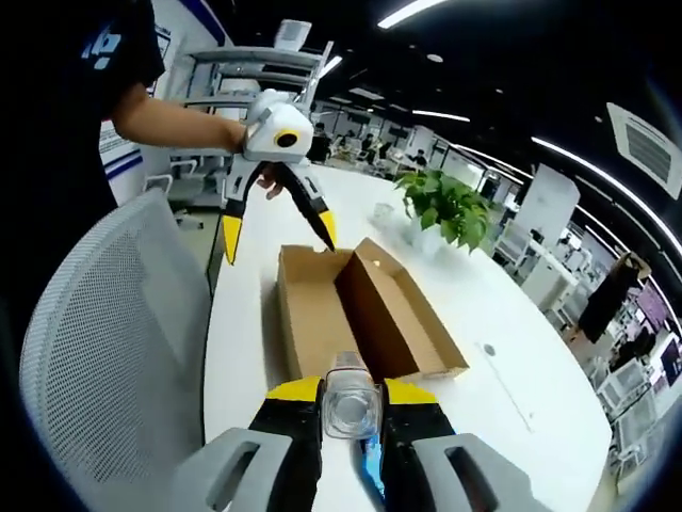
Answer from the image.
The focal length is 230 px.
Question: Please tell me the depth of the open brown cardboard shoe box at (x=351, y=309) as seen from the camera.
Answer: 44.3 cm.

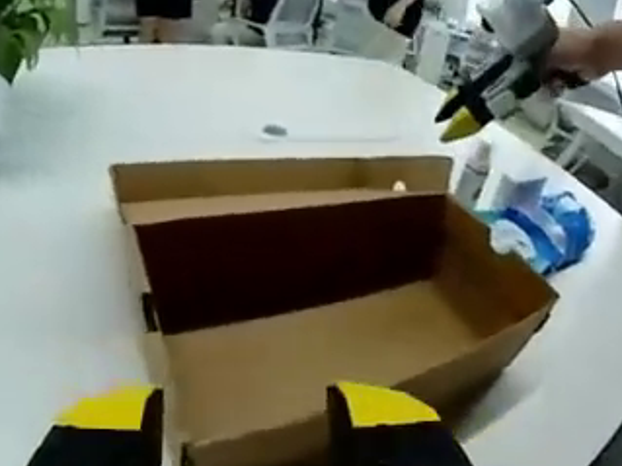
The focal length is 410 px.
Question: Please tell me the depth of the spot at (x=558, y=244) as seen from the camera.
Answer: 48.3 cm.

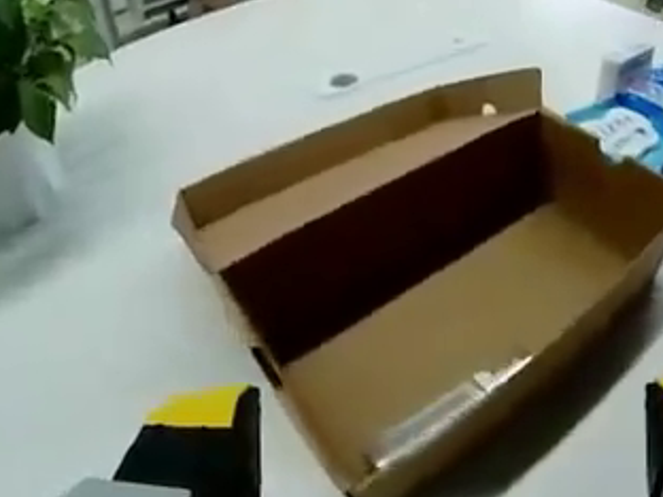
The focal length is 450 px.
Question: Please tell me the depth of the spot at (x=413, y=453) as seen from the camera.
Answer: 18.2 cm.

